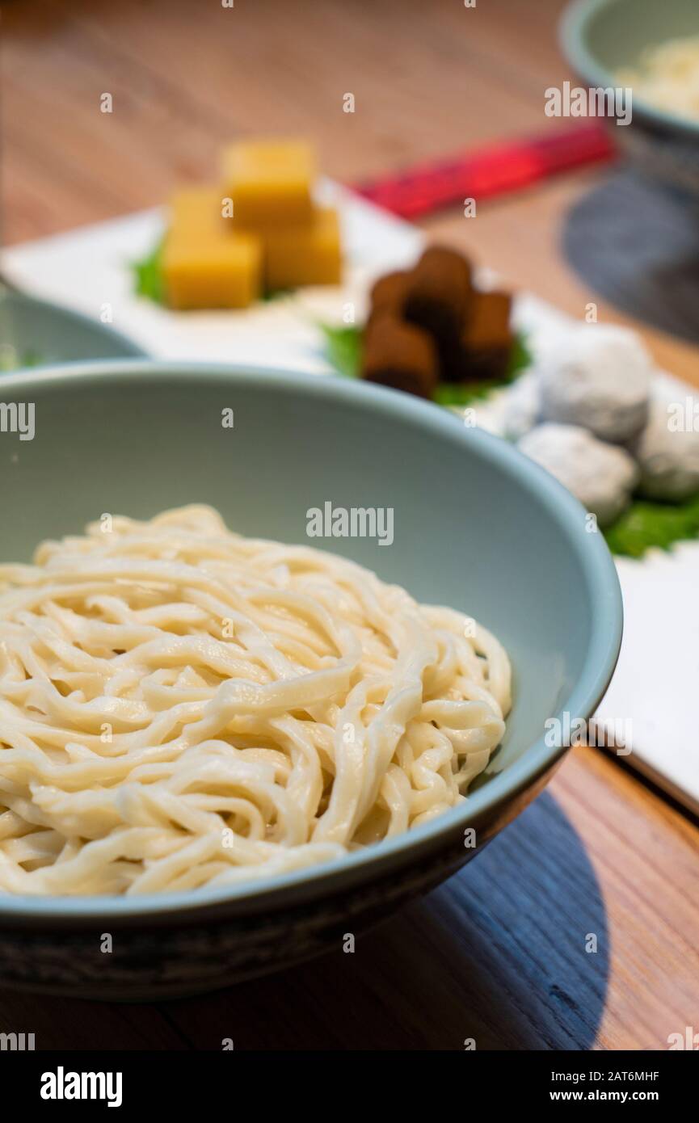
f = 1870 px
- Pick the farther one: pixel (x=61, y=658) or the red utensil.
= red utensil
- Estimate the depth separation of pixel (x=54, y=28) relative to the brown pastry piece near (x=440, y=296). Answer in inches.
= 12.1
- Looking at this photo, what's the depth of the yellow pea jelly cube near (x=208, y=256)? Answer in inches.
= 27.5
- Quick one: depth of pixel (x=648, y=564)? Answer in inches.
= 22.9
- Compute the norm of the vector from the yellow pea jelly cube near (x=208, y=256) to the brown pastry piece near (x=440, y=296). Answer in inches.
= 3.8
